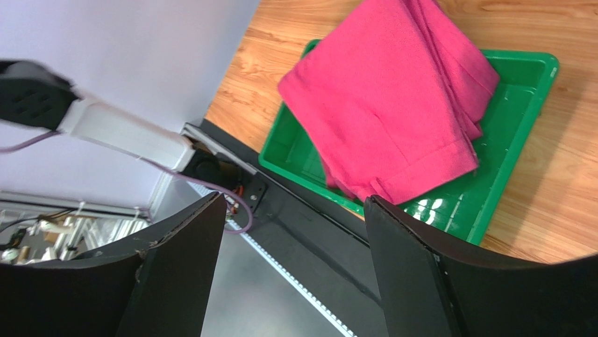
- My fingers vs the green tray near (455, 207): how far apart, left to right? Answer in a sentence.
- Relative to the jaws, the side-to-side position of the green tray near (455, 207) is 20.9 cm to the right.
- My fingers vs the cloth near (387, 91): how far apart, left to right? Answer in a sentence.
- Relative to the jaws, the side-to-side position of the cloth near (387, 91) is 12.9 cm to the right.
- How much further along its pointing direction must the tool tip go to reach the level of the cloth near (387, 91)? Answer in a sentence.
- Projected onto the approach axis, the distance from the fingertips to the cloth near (387, 91) comes to 27.0 cm.
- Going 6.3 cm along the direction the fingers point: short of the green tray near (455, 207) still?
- yes
